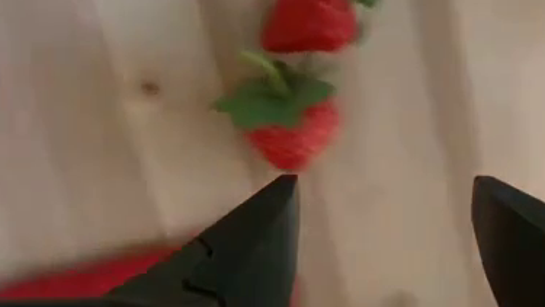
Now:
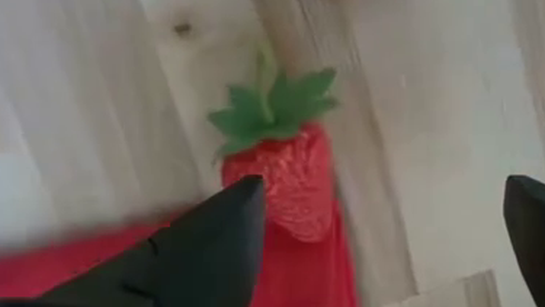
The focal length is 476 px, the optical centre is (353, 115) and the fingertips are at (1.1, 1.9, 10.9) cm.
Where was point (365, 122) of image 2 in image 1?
[308, 168]
